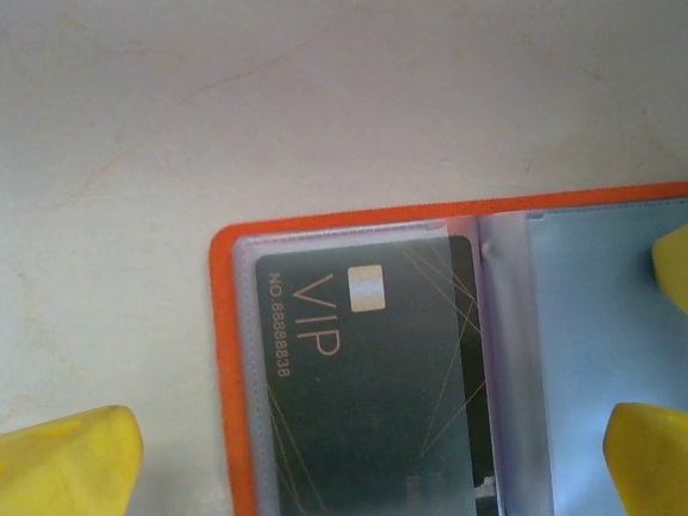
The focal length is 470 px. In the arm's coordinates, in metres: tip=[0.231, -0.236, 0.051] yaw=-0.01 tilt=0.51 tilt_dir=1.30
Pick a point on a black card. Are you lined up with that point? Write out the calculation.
Black card: pixel (371, 338)
Going straight down, the gripper lands at: (355, 394)
Gap right in the image ≈ 0.005 m
Gap up in the image ≈ 0.014 m
Image right, in the arm's axes = (cos(yaw), sin(yaw)) = (cos(-0.01), sin(-0.01)) = (1.000, -0.010)
Image up, in the arm's axes = (-sin(yaw), cos(yaw)) = (0.010, 1.000)
Move = gap right × image right + gap up × image up = 0.005 × (1.000, -0.010) + 0.014 × (0.010, 1.000) = (0.005, 0.014) m
Target = tip + move = (0.231, -0.236) + (0.005, 0.014) = (0.236, -0.222) m
Length of the move = √(0.005² + 0.014²) = 0.015 m
Lined up (within 0.02 m)? 0.015 < 0.02, so yes
